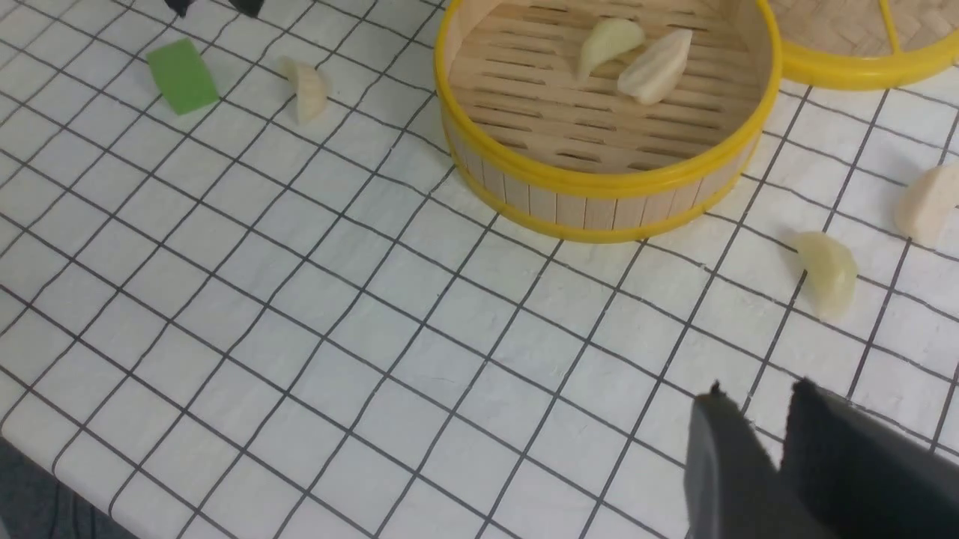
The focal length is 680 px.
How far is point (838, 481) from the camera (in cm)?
8.9
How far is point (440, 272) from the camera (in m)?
0.45
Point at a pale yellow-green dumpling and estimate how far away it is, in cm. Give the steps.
Position in the image: (827, 259)
Opposite edges: (818, 232), (844, 313)
Span in pixels = √((844 - 818)² + (313 - 232)²) = 85 px
Real span ≈ 5.2 cm
Distance = focal length · real span / span in pixels = 680 · 5.2 / 85 = 41.6 cm
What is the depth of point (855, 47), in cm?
48.4
